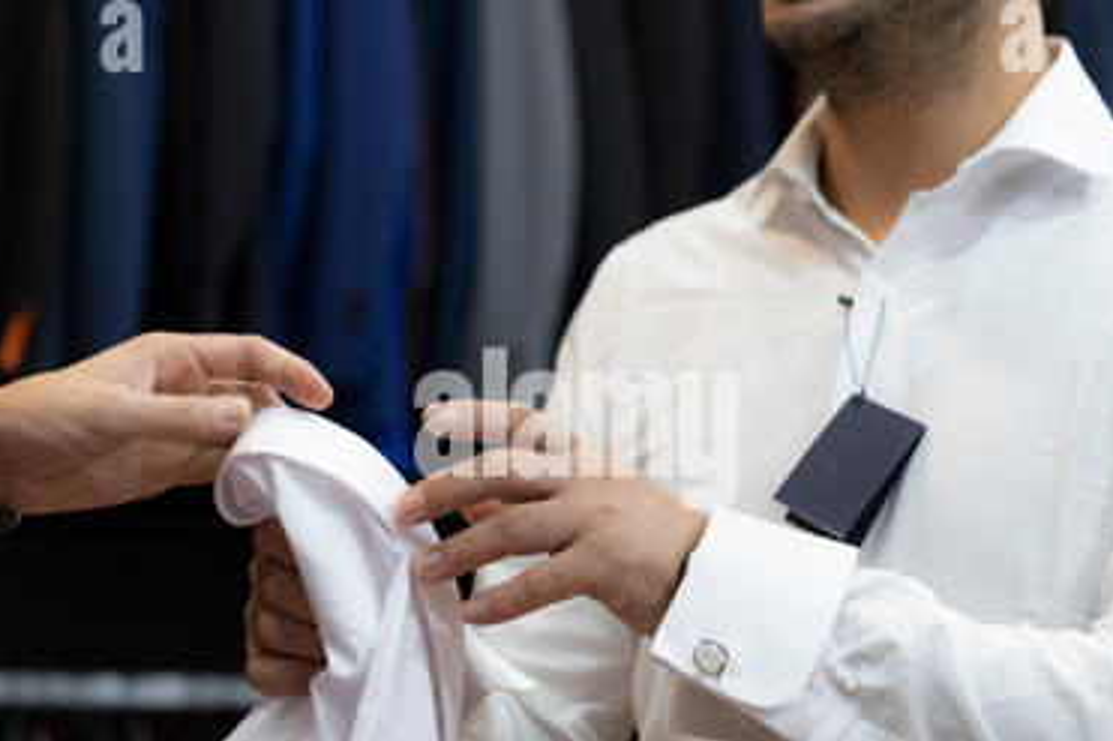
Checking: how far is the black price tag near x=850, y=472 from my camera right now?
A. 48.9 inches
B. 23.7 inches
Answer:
A. 48.9 inches
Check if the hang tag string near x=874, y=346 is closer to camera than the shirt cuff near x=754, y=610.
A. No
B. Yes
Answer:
A. No
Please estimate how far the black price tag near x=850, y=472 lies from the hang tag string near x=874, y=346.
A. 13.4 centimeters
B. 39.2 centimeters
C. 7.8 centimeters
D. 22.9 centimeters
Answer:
C. 7.8 centimeters
